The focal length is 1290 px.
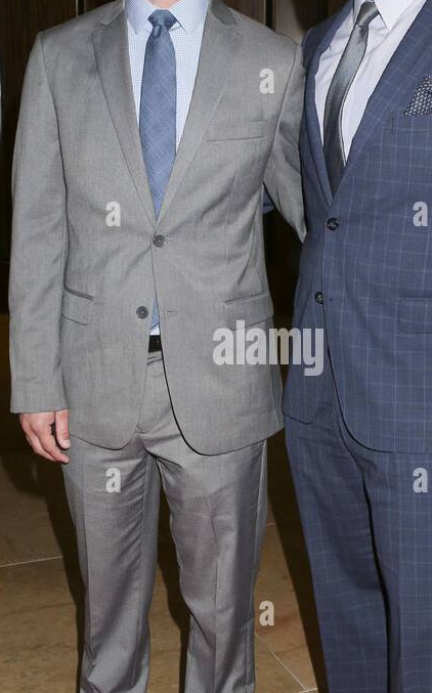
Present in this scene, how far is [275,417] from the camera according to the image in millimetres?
2486

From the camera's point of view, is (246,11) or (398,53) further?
(246,11)

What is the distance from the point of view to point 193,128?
230 centimetres

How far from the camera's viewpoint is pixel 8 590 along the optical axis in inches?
155

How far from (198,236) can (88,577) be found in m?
0.74

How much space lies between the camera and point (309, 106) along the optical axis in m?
2.29

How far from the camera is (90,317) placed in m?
2.38

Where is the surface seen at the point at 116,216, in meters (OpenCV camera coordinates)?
(-0.18, -0.23, 2.32)

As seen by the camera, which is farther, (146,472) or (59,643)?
(59,643)

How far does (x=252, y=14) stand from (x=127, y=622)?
4.96 meters

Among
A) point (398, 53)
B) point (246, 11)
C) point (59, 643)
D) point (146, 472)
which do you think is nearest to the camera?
point (398, 53)

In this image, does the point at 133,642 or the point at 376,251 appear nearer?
the point at 376,251

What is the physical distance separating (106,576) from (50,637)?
1.12 m

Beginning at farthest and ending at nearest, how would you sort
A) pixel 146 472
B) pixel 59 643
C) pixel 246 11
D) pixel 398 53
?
pixel 246 11 > pixel 59 643 > pixel 146 472 > pixel 398 53

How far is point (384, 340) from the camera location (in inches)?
84.3

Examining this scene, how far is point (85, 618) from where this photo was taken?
2622 mm

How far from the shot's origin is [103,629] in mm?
2604

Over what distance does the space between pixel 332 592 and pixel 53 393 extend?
65cm

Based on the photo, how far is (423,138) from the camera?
2057mm

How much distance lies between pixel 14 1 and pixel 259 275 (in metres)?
5.08

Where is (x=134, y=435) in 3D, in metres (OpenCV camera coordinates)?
(-0.15, 0.17, 2.42)

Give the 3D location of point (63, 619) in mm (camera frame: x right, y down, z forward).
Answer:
(-439, 791, 3718)

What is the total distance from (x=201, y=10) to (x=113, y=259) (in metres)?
0.48
